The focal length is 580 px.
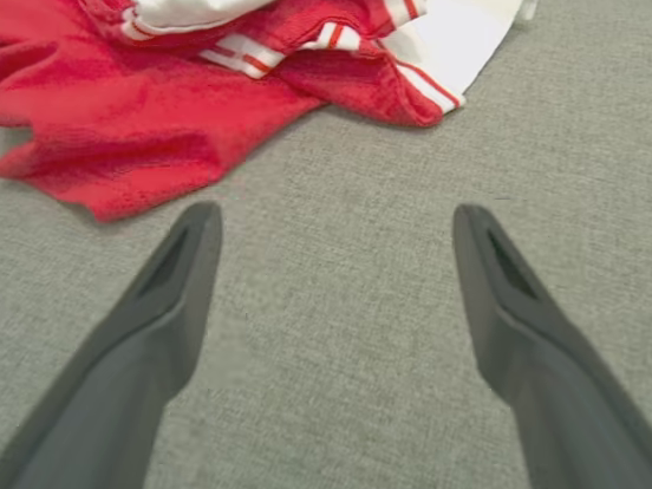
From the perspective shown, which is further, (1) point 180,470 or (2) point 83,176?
(2) point 83,176

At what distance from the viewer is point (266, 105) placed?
0.784 feet

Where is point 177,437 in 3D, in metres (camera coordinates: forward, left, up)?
(0.172, 0.043, -0.056)

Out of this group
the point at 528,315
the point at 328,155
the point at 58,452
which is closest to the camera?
the point at 58,452

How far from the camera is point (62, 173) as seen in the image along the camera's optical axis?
22.1 centimetres

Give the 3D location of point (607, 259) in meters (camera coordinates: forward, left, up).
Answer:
(0.200, -0.097, -0.005)

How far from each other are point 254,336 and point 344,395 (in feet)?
0.112

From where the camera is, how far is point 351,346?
18.5 centimetres

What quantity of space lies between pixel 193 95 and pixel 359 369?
5.06 inches

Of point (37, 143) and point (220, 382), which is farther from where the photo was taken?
point (37, 143)

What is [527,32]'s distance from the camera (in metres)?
0.297

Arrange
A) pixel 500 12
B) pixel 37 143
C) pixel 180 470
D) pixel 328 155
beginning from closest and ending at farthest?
pixel 180 470 < pixel 37 143 < pixel 328 155 < pixel 500 12

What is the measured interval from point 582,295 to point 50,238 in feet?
0.622

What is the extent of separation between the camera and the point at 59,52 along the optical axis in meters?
0.231

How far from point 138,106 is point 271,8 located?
7.1 cm

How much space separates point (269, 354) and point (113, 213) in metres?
0.080

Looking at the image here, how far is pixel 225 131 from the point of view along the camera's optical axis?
22.4 centimetres

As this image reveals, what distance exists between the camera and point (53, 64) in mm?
229

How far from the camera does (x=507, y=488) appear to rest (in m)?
0.161

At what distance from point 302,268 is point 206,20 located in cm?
10.7

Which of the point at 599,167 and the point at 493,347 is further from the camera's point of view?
the point at 599,167

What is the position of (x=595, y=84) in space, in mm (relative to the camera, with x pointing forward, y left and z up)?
(265, -127, 75)

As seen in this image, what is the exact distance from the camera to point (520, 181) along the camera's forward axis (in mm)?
224
